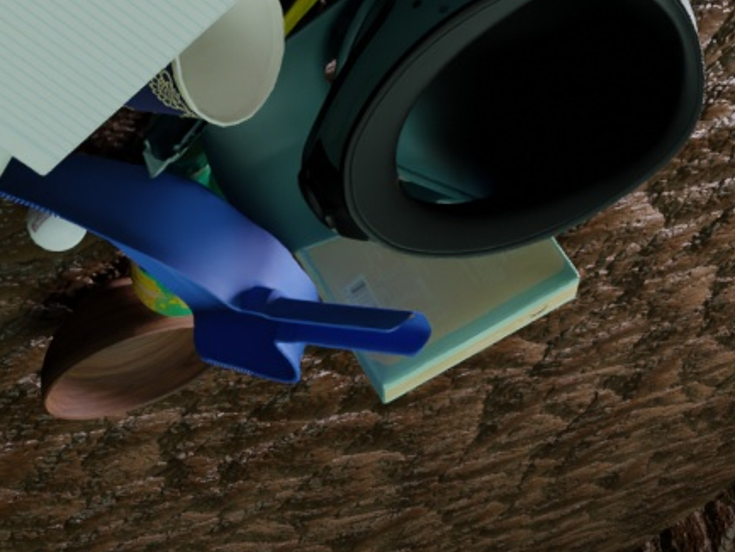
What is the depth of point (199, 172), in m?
1.006
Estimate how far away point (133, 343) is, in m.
1.143
